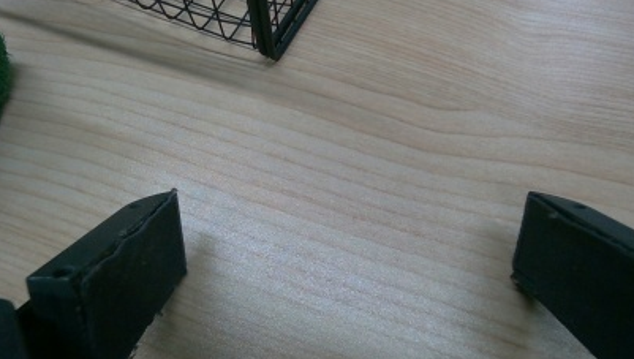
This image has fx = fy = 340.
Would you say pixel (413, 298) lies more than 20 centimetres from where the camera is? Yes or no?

No.

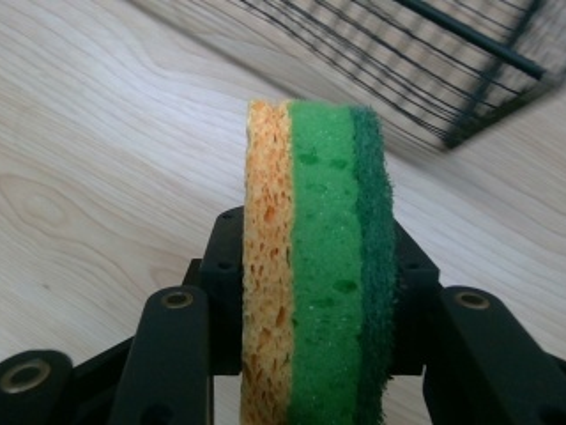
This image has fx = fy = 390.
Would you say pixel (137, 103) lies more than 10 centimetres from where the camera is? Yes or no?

Yes.

